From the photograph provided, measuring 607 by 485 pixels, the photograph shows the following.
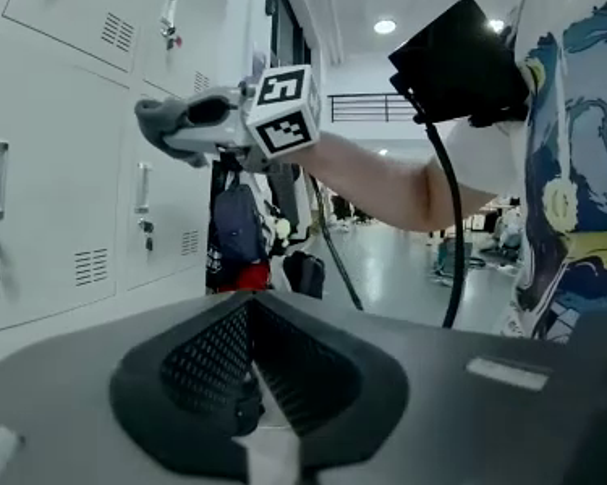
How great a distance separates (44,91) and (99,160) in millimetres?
150

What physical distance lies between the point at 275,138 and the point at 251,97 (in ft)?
0.20

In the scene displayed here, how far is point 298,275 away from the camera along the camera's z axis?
1.72 metres

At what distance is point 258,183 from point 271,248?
1.135 ft

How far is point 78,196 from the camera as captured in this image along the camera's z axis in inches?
11.46

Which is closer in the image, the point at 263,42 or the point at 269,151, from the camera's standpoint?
the point at 269,151

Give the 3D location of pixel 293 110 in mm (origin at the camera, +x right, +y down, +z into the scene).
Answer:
(-6, -129, 219)

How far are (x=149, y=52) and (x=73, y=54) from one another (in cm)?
18.1

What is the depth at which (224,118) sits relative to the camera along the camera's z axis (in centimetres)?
26.0

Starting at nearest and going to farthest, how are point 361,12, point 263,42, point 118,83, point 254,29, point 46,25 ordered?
point 46,25, point 118,83, point 254,29, point 263,42, point 361,12

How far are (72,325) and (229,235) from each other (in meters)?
0.77

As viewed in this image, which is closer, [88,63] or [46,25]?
[46,25]

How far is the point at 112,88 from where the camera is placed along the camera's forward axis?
0.29 meters

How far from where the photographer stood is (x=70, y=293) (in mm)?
309

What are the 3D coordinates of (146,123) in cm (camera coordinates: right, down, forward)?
(-17.3, -12.6, 21.2)

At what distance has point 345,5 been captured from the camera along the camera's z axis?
3.52m

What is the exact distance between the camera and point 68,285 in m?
0.30

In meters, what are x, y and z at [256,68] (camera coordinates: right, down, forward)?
(-0.354, -1.451, 1.681)

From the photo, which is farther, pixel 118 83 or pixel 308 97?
pixel 118 83

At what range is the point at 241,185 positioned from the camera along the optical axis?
3.858ft

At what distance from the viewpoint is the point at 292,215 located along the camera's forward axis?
144.4cm

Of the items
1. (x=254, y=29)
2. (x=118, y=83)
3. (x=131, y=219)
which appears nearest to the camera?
(x=118, y=83)

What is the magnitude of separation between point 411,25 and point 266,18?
173.51 inches
